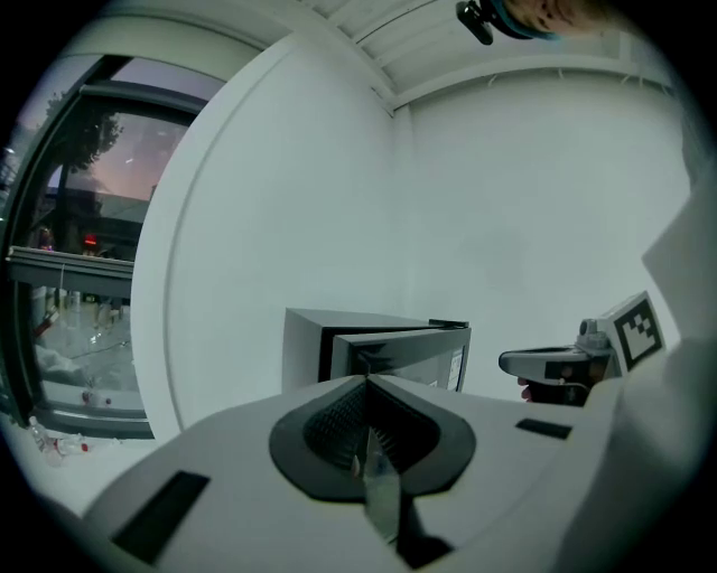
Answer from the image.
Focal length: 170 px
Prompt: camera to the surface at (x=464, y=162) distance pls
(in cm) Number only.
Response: 73.0

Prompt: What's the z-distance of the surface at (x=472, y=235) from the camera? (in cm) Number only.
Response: 71.2

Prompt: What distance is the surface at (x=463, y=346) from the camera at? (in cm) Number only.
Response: 33.7

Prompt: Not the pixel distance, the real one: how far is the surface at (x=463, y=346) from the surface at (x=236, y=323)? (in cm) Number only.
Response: 59.5

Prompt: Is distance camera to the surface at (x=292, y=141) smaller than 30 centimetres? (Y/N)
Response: N

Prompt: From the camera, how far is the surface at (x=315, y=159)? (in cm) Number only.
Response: 58.0

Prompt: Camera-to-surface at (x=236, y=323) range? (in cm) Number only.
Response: 41.9

